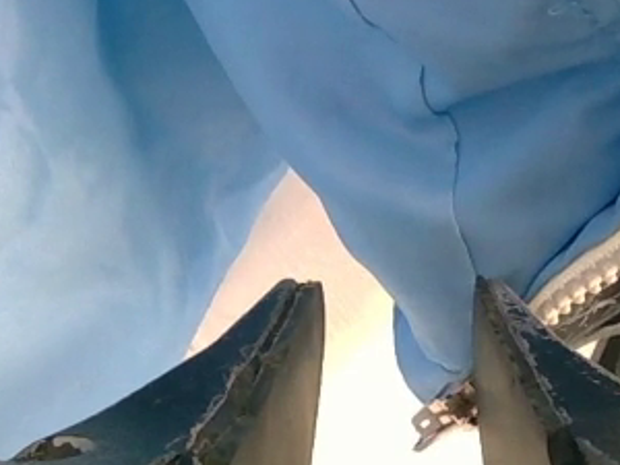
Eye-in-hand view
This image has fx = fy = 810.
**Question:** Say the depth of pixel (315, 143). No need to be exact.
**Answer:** about 0.16 m

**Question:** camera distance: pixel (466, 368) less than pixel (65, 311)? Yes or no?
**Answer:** yes

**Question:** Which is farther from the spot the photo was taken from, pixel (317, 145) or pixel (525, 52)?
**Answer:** pixel (317, 145)

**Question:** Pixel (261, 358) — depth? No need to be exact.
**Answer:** about 0.10 m

